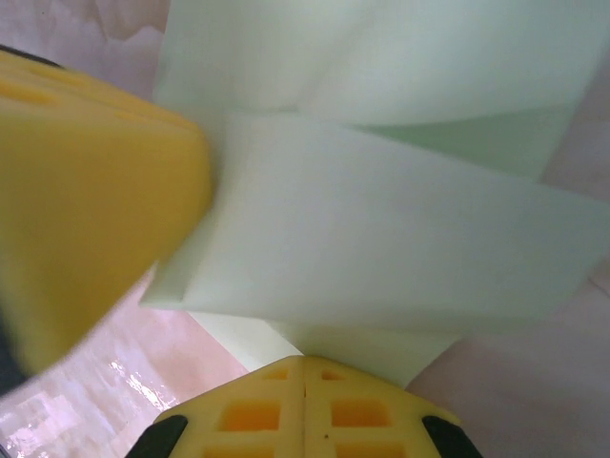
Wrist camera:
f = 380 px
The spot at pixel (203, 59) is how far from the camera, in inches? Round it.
Roughly 4 inches

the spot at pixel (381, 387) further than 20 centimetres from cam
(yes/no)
No

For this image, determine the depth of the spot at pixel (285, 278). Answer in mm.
Roughly 93 millimetres

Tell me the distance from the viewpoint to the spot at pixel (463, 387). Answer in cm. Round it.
Roughly 8 centimetres

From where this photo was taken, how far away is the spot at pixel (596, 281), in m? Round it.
Roughly 0.06 metres

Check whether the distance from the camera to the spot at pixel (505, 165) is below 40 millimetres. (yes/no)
No

